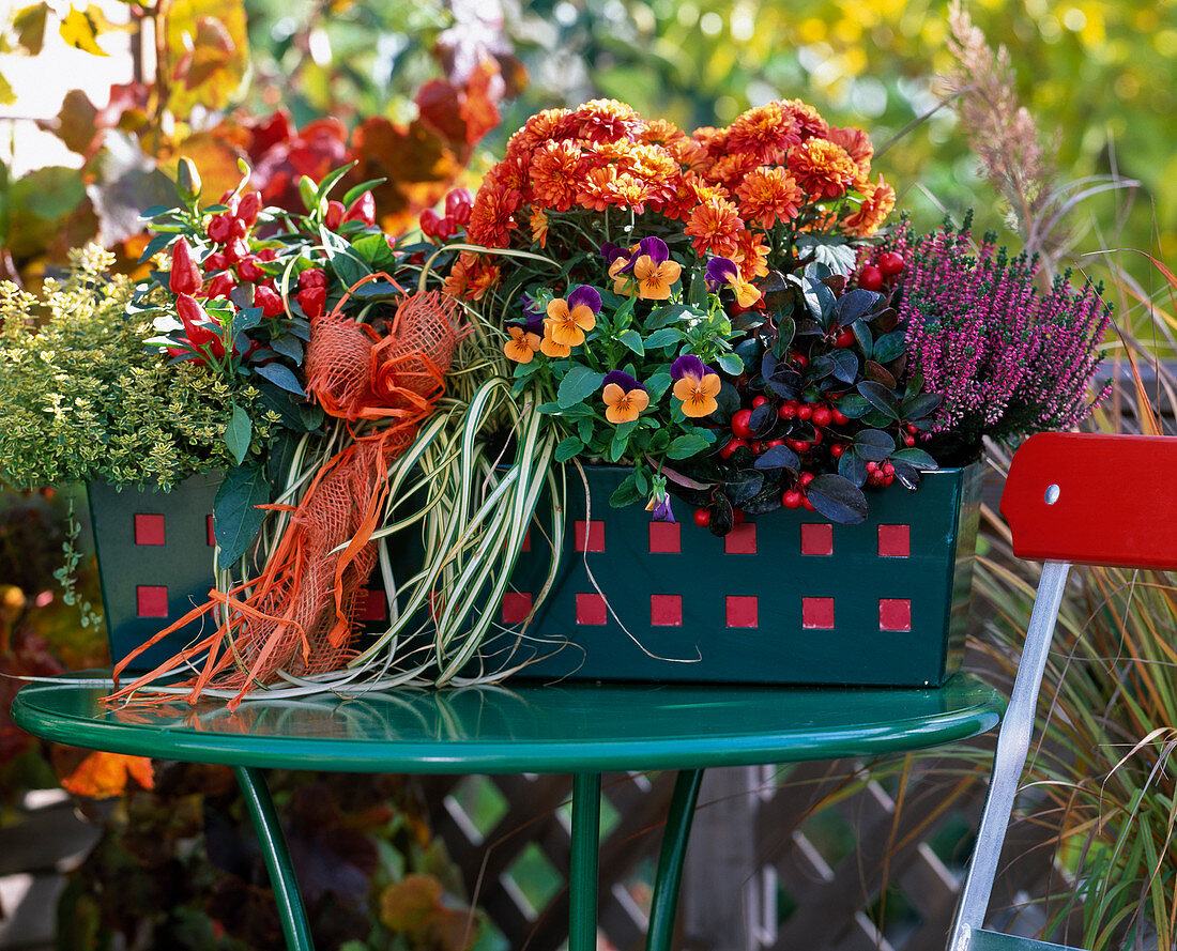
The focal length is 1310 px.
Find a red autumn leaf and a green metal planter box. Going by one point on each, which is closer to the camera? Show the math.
Red autumn leaf: at (108, 775), depth: about 121.4 cm
Green metal planter box: at (640, 585), depth: about 89.6 cm
Compare the depths: 89.6 < 121.4
Closer to the camera: green metal planter box
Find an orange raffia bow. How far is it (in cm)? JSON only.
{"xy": [330, 506], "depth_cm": 87.5}
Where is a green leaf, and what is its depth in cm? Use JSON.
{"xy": [239, 509], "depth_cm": 86.8}
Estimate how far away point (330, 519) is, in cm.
87.1
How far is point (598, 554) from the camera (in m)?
0.90
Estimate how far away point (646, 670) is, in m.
0.90
